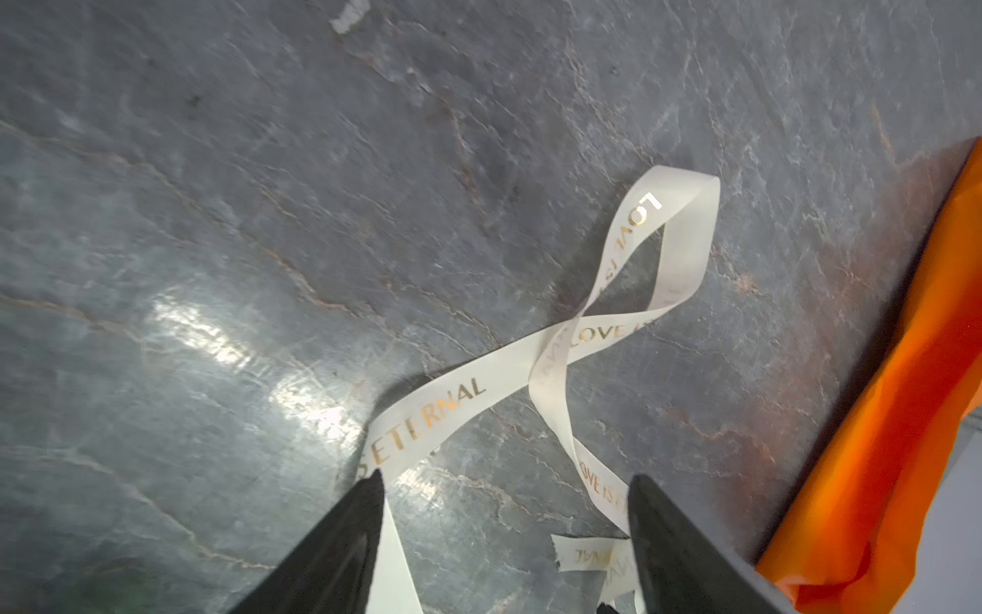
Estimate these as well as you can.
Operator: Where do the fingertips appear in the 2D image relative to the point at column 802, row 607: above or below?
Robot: Above
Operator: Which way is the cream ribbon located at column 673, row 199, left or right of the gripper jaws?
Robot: Right
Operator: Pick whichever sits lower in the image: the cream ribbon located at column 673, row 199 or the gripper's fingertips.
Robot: The gripper's fingertips
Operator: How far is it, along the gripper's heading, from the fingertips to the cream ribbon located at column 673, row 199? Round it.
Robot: 12 centimeters
